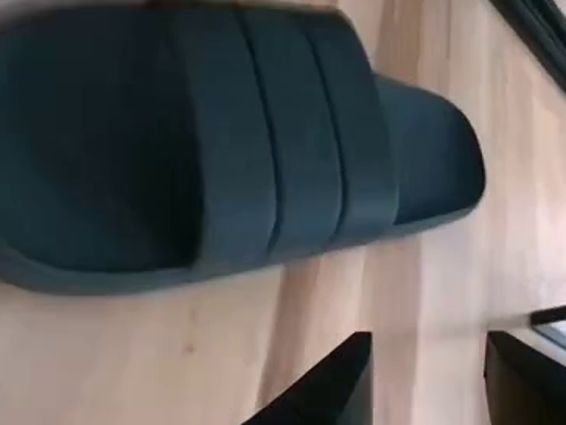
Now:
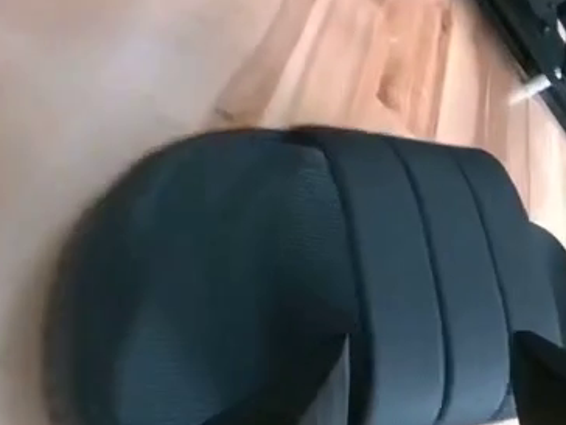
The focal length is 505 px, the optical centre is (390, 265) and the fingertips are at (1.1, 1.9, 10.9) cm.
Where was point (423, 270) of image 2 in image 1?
[253, 110]
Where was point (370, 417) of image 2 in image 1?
[207, 228]
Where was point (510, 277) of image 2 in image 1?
[346, 120]
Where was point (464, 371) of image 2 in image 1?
[296, 194]
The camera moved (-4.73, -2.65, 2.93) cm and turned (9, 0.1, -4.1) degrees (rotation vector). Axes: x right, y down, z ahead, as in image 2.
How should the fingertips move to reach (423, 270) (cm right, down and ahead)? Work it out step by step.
In image 1: (253, 110)
Lens distortion: small
Without the rotation = (253, 110) rotated by (-9, -0.1, 4.1) degrees = (265, 184)
Disparity in x = 265 − 423 = -158 px
Pixels from centre = 265 − 390 = -125 px
Depth = (focal length × move right − pixels from centre × move ahead) ÷ disparity = (505 × (-4.73) − (-125) × 2.93) ÷ (-158) = (-2388.65 − (-366.25)) ÷ (-158) = -2022.4 ÷ (-158) = 12.8 cm
Right of the camera = (x − centre x) × depth ÷ focal length = (423 − 390) × 12.8 ÷ 505 = 0.8 cm
Down from the camera = (y − centre y) × depth ÷ focal length = (270 − 265) × 12.8 ÷ 505 = 0.1 cm
From the fingertips = (right, down, depth) − fingertips = (0.8, 0.1, 12.8) − (1.1, 1.9, 10.9) = (-0.3, -1.8, 1.9) cm
Between the fingers? no
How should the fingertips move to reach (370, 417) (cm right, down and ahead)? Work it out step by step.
In image 1: (207, 228)
Lens distortion: small
Without the rotation = (207, 228) rotated by (-9, -0.1, 4.1) degrees = (206, 294)
Disparity in x = 206 − 370 = -164 px
Pixels from centre = 206 − 390 = -184 px
Depth = (focal length × move right − pixels from centre × move ahead) ÷ disparity = (505 × (-4.73) − (-184) × 2.93) ÷ (-164) = (-2388.65 − (-539.12)) ÷ (-164) = -1849.53 ÷ (-164) = 11.3 cm
Right of the camera = (x − centre x) × depth ÷ focal length = (370 − 390) × 11.3 ÷ 505 = -0.4 cm
Down from the camera = (y − centre y) × depth ÷ focal length = (417 − 265) × 11.3 ÷ 505 = 3.4 cm
From the fingertips = (right, down, depth) − fingertips = (-0.4, 3.4, 11.3) − (1.1, 1.9, 10.9) = (-1.5, 1.5, 0.4) cm
Between the fingers? maybe
